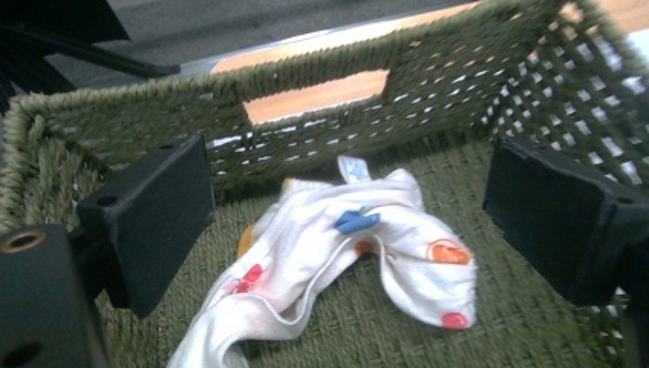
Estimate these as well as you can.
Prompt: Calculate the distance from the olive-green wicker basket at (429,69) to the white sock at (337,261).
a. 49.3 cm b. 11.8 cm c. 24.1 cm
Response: b. 11.8 cm

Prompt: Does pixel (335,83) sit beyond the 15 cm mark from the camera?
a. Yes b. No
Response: a. Yes

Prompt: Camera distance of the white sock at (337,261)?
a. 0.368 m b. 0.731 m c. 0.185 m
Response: c. 0.185 m

